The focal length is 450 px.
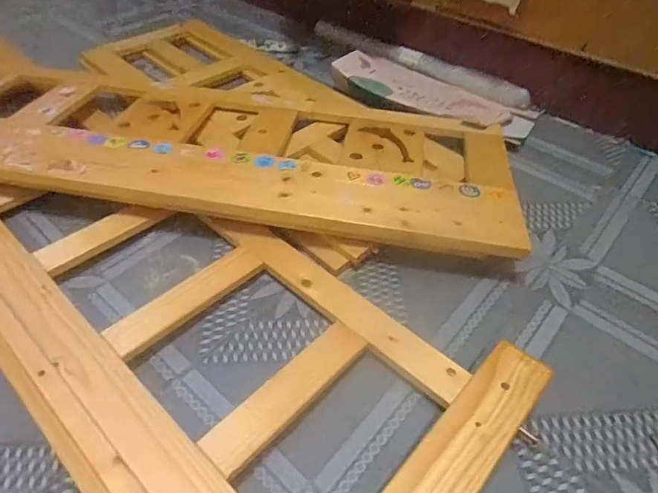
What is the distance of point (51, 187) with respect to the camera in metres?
0.754

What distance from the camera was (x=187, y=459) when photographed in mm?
503

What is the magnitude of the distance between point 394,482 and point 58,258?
1.973ft

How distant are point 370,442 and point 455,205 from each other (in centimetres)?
38.9

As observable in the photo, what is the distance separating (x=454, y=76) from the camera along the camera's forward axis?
113.7 centimetres

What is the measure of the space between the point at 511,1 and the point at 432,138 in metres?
0.313

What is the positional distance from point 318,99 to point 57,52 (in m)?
0.944

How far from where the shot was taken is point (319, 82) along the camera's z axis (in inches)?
44.17

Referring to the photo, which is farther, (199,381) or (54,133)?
(54,133)

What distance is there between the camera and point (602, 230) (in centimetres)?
82.9

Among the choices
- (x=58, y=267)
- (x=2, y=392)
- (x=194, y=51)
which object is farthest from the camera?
(x=194, y=51)

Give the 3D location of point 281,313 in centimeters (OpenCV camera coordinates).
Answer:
(-7.6, 10.6, 70.6)

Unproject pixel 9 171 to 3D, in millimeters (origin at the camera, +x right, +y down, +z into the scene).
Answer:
(-541, -128, 758)

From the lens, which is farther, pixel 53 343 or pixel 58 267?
pixel 58 267

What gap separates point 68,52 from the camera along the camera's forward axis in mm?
1429

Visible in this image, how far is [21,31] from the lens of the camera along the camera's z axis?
4.646 ft

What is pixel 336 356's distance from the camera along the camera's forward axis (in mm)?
622

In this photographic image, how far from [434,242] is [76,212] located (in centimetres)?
66.7

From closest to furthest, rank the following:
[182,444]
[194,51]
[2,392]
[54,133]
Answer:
[182,444] < [2,392] < [54,133] < [194,51]

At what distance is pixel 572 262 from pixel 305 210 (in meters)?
0.471

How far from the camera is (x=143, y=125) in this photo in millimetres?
883

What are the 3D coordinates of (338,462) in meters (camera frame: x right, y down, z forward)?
(0.012, 0.270, 0.554)

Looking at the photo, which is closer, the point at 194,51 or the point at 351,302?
the point at 351,302
